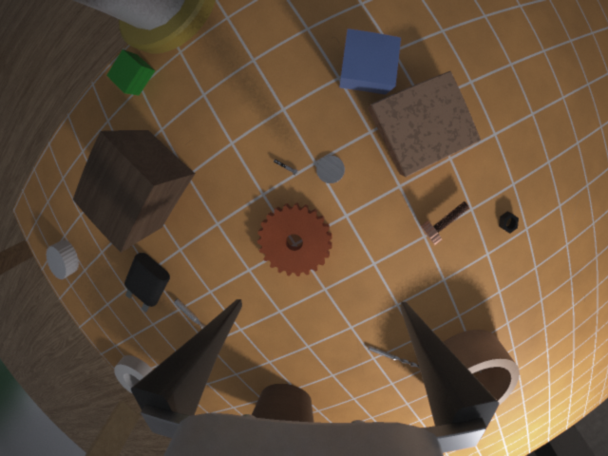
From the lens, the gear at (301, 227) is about 218mm away.
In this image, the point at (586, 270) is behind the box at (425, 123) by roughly 36mm.
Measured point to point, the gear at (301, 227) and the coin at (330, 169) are 48mm apart.
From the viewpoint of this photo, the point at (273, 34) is 185mm away.
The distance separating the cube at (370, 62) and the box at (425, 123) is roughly 57mm.
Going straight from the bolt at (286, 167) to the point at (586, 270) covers 344mm.
